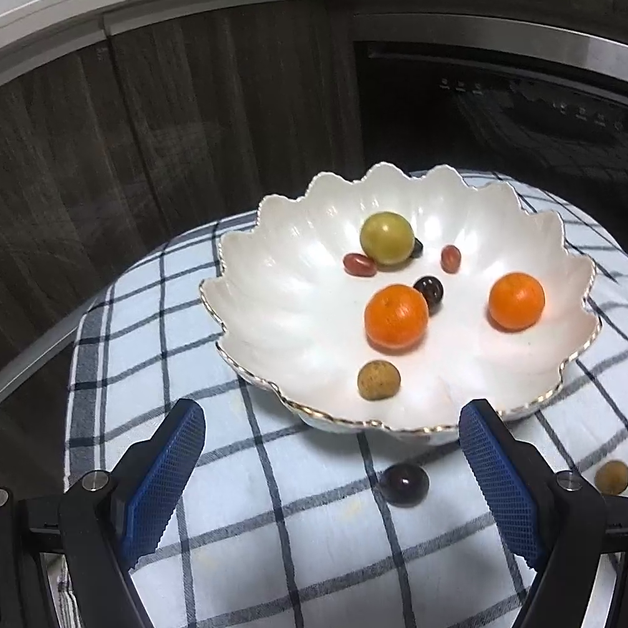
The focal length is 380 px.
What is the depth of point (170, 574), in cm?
16.7
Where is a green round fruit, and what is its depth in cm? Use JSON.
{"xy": [386, 236], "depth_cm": 31.9}
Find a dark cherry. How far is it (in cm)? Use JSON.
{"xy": [403, 484], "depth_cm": 19.0}
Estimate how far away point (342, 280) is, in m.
0.340
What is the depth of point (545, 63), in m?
0.384
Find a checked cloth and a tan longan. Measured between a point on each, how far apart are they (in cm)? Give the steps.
Checked cloth: at (305, 563), depth ≈ 17.6 cm
Tan longan: at (378, 379), depth ≈ 23.4 cm
Difference across the image ≈ 10.5 cm
Depth difference = 23.4 − 17.6 = 5.8 cm
Distance = √(difference across the image² + depth difference²) = √(10.5² + 5.8²) = 12.0 cm
